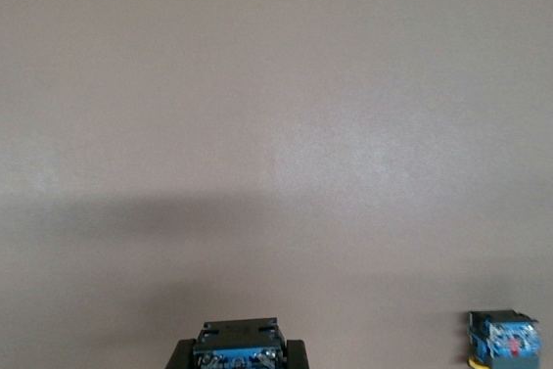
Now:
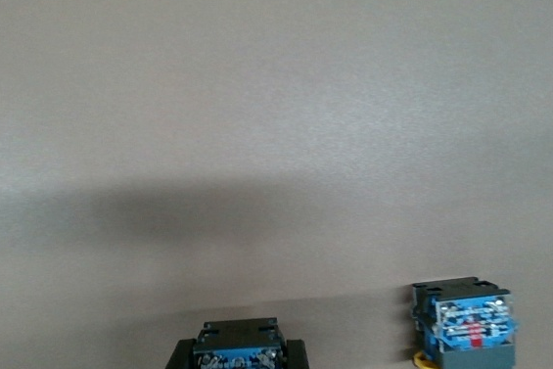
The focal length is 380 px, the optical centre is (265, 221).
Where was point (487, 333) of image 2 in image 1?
[523, 347]
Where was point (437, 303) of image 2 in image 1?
[491, 324]
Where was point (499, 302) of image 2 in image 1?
[531, 328]
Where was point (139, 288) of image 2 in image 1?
[287, 299]
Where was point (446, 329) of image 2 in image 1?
[496, 342]
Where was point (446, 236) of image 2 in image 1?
[495, 281]
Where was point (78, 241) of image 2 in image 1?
[250, 265]
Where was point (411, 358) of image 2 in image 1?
[466, 361]
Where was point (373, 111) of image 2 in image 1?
[455, 196]
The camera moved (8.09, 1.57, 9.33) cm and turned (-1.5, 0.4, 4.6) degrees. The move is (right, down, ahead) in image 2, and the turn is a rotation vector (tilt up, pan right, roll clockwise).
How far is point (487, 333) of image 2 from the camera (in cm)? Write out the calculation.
In image 1: (523, 347)
Lens distortion: small
With the camera's turn undone = (523, 347) rotated by (1.5, -0.4, -4.6) degrees = (526, 315)
Disparity in x = 526 - 487 = 39 px
Pixels from centre = 526 - 265 = 261 px
Depth = (focal length · move right - pixels from centre · move ahead) / disparity = (380 · 8.09 - 261 · 9.33) / 39 = (3074.2 - 2435.13) / 39 = 639.07 / 39 = 16.4 cm
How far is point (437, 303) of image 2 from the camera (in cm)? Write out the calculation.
In image 1: (491, 324)
Lens distortion: small
With the camera's turn undone = (491, 324) rotated by (1.5, -0.4, -4.6) degrees = (493, 295)
Disparity in x = 493 - 437 = 56 px
Pixels from centre = 493 - 265 = 228 px
Depth = (focal length · move right - pixels from centre · move ahead) / disparity = (380 · 8.09 - 228 · 9.33) / 56 = (3074.2 - 2127.24) / 56 = 946.96 / 56 = 16.9 cm
